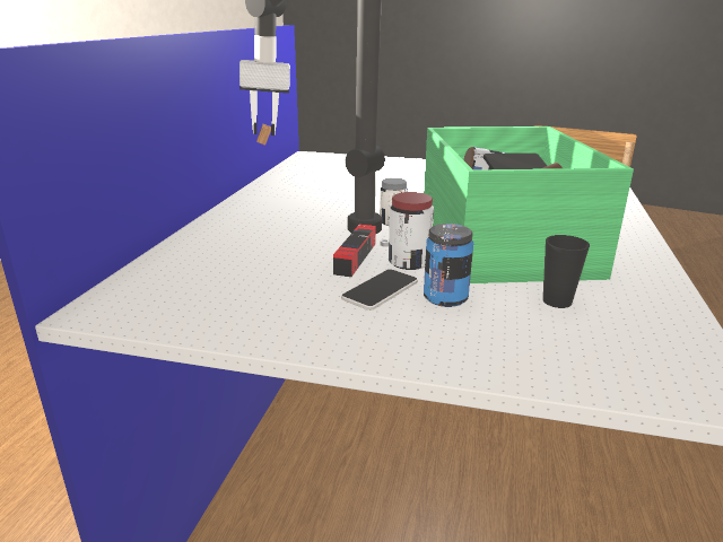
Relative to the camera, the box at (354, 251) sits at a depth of 44.0 in.
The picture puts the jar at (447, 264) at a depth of 38.0 in.
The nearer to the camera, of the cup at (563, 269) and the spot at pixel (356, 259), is the cup at (563, 269).
